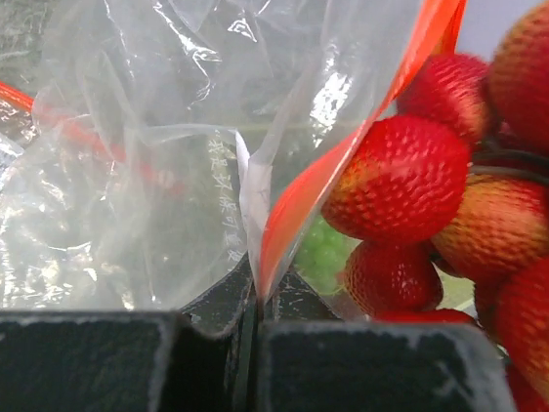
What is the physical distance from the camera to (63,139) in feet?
1.038

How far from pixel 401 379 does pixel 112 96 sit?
0.368m

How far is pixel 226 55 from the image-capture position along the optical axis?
0.372m

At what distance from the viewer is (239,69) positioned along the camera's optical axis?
36.7cm

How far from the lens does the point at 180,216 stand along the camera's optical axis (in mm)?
322

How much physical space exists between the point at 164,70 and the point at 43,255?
0.633ft

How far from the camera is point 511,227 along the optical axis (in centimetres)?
10.4

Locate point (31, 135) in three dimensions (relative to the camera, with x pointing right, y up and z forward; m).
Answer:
(-0.193, 0.057, 0.307)

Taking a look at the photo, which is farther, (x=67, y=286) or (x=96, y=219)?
(x=96, y=219)

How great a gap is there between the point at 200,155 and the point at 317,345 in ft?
1.047

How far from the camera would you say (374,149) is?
0.099 metres

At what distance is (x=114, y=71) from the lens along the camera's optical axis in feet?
1.157

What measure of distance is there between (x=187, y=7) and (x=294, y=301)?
0.383 meters

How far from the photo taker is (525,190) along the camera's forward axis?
10.7cm

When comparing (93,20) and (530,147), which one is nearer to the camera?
(530,147)

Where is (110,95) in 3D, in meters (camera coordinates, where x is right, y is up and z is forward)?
(-0.147, 0.100, 0.346)

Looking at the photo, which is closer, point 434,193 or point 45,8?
point 434,193

